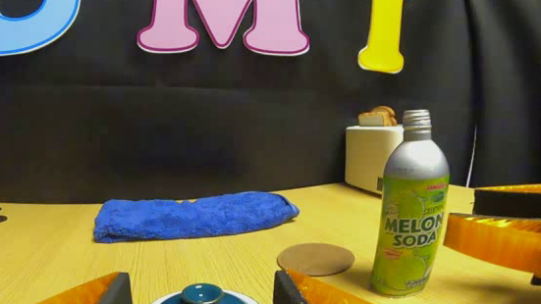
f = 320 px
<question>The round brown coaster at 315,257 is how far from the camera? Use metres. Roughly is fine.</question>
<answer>0.42 m</answer>
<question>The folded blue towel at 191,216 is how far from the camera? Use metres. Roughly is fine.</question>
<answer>0.54 m</answer>
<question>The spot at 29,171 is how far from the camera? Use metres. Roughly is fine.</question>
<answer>0.53 m</answer>
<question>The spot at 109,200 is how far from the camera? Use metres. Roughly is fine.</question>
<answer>0.62 m</answer>
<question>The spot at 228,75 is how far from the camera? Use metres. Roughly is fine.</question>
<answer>0.65 m</answer>
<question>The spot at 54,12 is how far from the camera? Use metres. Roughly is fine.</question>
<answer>0.45 m</answer>
